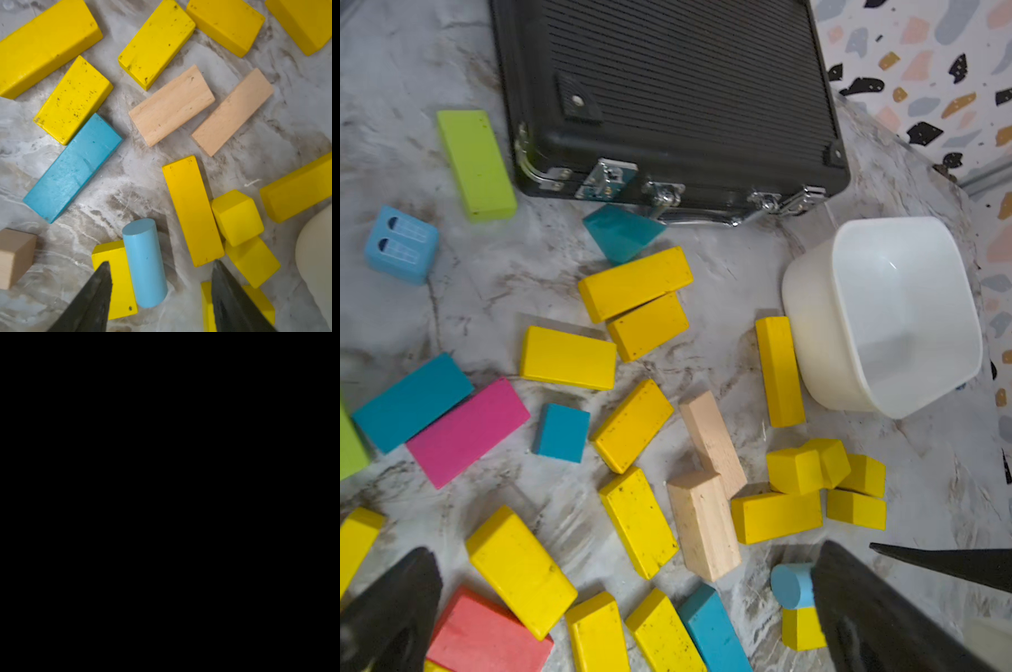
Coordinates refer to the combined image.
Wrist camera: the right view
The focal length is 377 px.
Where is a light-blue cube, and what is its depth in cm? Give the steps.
Position in the image: (400, 244)
Edges: (390, 275), (413, 218)
Span in pixels = sqrt((413 - 390)^2 + (275 - 218)^2) = 61 px
Real span: about 3.1 cm
Distance from the camera = focal length * real span / span in pixels = 377 * 3.1 / 61 = 19.2 cm
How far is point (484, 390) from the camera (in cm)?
21.2
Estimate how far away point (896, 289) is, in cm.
45.2
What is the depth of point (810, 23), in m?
0.347
